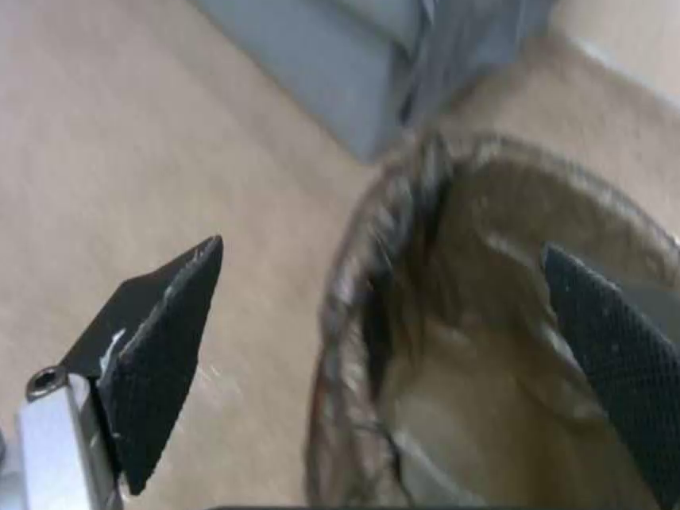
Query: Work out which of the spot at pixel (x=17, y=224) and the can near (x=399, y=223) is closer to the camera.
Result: the can near (x=399, y=223)
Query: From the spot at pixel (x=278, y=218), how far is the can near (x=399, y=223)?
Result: 33.2 cm
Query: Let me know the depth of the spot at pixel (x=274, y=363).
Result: 41.3 cm
